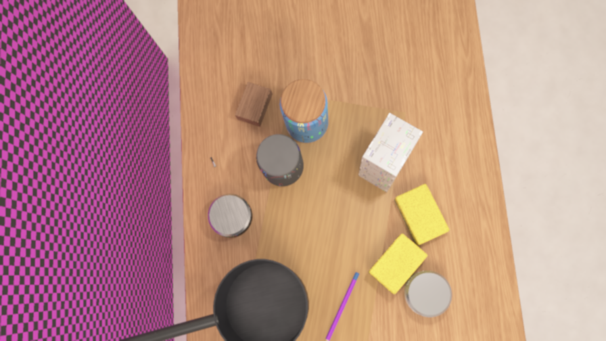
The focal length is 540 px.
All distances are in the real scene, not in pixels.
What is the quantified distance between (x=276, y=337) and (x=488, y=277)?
1.392 ft

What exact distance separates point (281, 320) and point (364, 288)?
173mm

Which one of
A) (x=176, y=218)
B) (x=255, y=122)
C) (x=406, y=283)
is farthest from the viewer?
(x=176, y=218)

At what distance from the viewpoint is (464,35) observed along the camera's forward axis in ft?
3.75

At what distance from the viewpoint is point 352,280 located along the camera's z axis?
104.6 centimetres

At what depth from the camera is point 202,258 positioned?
1.08m

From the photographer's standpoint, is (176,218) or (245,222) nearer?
(245,222)

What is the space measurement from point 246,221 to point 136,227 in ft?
1.60

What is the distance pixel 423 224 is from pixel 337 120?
274 mm

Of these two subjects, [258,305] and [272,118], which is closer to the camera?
[258,305]

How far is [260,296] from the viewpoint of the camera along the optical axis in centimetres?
105.4

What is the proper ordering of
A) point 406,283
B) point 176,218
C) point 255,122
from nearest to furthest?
point 406,283
point 255,122
point 176,218

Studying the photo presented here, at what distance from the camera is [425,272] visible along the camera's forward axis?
1017 millimetres

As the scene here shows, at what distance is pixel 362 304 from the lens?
1.04 meters

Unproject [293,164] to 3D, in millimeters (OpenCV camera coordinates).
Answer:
(-18, -12, 999)

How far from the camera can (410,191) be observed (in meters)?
1.05

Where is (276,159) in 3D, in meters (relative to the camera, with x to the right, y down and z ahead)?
(-0.048, -0.021, 1.002)

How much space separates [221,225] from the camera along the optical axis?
105.7cm

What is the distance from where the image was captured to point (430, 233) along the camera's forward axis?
1.03 meters

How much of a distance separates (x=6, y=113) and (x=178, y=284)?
932mm

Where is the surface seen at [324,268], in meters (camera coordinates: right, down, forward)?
(0.043, 0.193, 1.061)

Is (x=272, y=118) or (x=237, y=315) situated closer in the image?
(x=237, y=315)

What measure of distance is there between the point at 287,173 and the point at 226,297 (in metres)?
0.28
